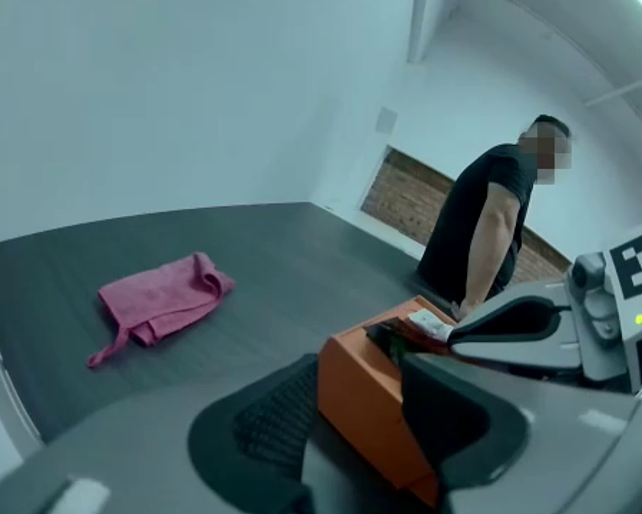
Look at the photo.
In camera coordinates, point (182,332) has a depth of 21 cm.
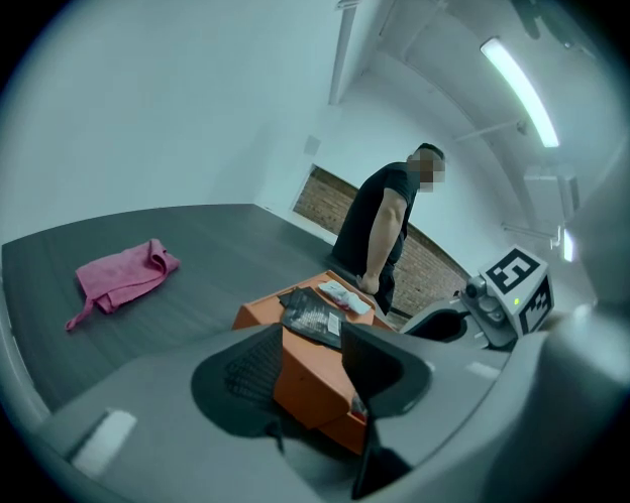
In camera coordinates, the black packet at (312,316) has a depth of 18 cm.
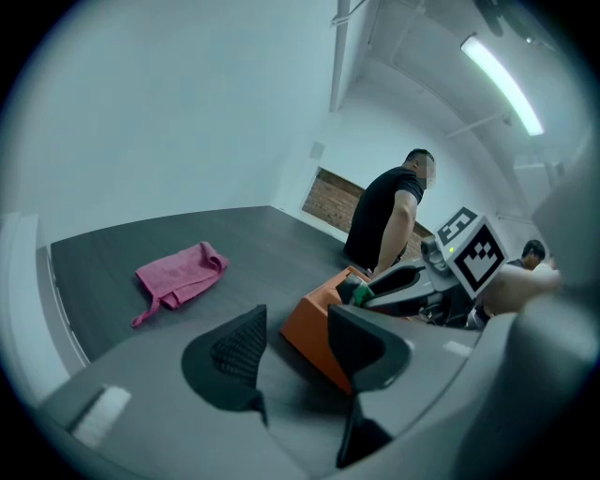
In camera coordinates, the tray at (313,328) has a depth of 16 cm.
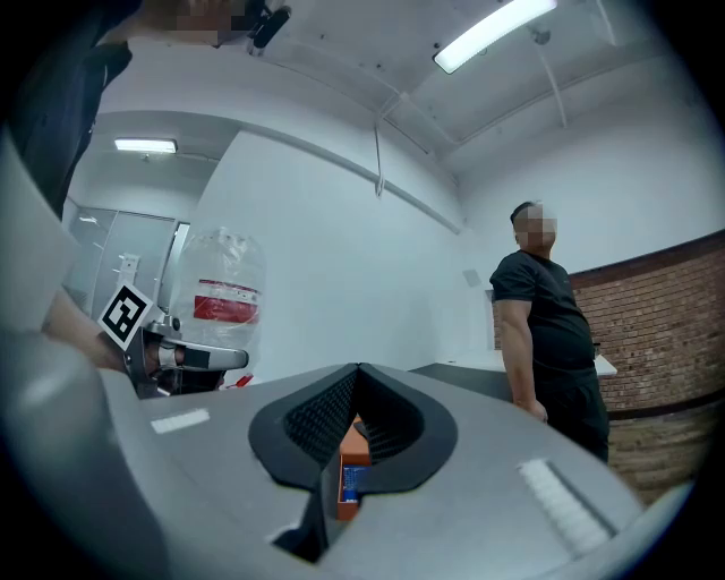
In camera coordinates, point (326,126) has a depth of 95 cm.
